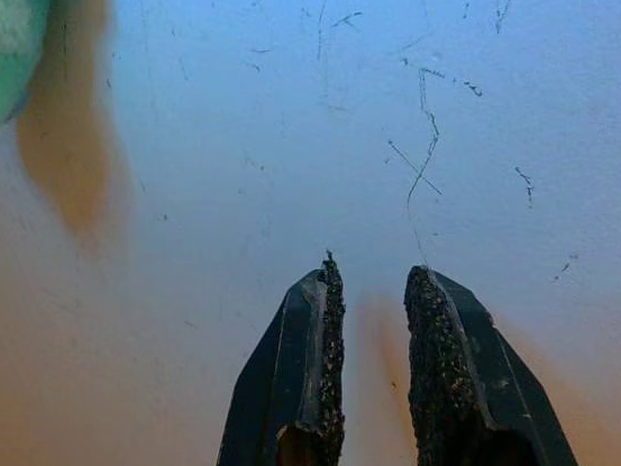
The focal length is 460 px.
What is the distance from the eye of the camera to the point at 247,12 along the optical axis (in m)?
0.140

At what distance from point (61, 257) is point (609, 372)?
239mm

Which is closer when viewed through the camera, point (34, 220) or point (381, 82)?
point (381, 82)

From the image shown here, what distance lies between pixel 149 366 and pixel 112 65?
13.7 centimetres

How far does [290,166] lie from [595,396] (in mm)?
107

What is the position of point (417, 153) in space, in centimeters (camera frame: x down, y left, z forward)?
(-2.2, -2.9, 12.2)

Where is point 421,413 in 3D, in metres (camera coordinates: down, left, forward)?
(0.034, -0.021, 0.086)

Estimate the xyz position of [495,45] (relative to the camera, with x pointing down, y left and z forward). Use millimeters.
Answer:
(-45, -44, 105)

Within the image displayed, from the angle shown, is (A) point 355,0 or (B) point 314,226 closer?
(A) point 355,0

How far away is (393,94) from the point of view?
0.399 feet

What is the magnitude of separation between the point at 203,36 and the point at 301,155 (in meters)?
0.053

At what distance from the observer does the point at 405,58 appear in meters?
0.117

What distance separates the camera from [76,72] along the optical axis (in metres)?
0.187

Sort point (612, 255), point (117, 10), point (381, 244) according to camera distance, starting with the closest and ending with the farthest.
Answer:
1. point (612, 255)
2. point (381, 244)
3. point (117, 10)

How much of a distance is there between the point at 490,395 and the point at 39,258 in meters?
0.248

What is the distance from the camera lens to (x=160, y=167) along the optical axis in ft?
0.590

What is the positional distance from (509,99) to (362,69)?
0.040 metres

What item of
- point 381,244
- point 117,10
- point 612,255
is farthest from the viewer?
point 117,10

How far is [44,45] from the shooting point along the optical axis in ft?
0.628

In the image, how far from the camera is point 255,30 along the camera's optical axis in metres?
0.140

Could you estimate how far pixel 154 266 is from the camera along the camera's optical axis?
0.654 ft

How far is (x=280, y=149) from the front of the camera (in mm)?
147

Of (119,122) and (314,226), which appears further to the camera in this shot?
(119,122)
